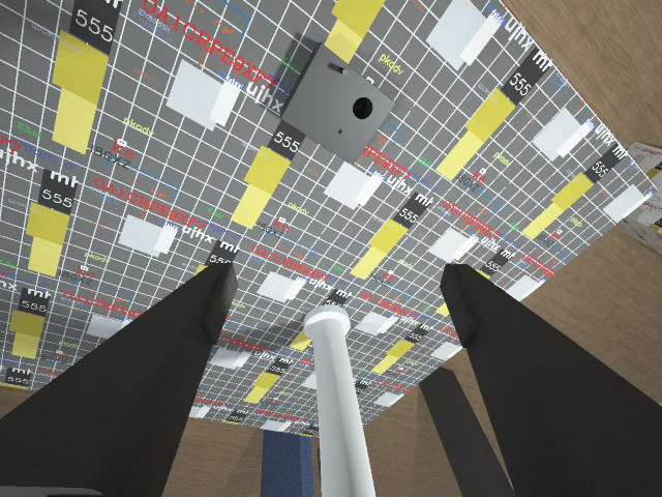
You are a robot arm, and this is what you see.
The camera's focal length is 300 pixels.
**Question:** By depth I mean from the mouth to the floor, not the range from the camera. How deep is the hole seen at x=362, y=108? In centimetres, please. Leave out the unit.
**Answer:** 4.4

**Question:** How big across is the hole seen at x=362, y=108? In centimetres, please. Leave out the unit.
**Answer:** 2.3

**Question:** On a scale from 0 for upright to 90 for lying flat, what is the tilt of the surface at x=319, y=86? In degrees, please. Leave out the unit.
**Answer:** 90

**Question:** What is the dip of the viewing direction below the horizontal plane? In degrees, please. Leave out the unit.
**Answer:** 54

